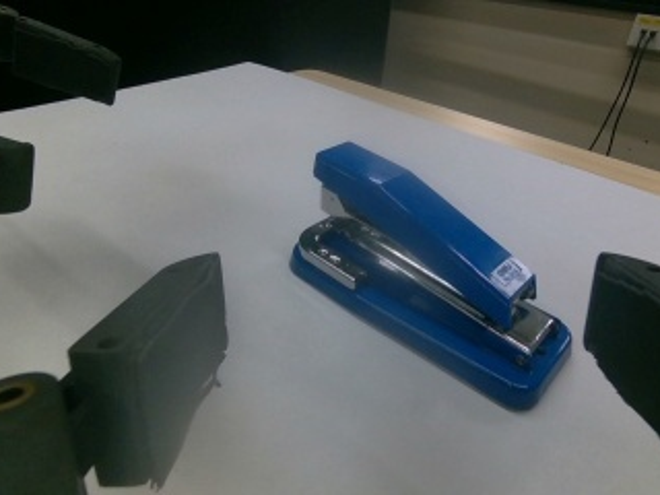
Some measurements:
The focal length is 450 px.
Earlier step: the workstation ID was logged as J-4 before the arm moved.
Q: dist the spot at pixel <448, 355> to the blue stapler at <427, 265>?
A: ~37 millimeters
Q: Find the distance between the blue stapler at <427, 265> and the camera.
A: ~184 millimeters
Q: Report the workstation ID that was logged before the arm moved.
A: J-4
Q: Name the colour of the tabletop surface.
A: White or light grey
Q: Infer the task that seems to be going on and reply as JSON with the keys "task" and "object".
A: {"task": "probably approaching an object to grasp it", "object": "stapler"}
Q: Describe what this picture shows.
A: A blue stapler with a small white label sits on a pale tabletop, with dark gripper fingers at the edges of the view and a wall with cables plugged into it in the background.
